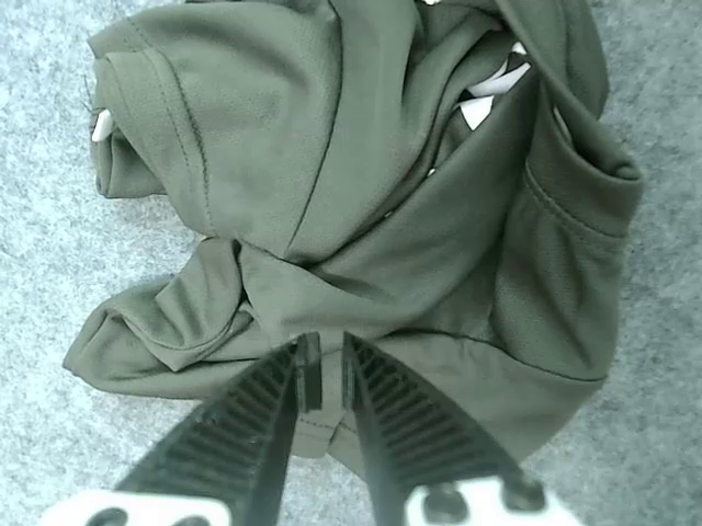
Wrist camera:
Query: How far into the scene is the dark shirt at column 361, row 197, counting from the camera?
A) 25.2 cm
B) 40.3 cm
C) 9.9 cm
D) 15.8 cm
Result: D
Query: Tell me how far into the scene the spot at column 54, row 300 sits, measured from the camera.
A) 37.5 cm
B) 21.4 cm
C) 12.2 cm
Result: B
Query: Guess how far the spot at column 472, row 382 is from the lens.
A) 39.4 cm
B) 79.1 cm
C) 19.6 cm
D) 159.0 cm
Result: C
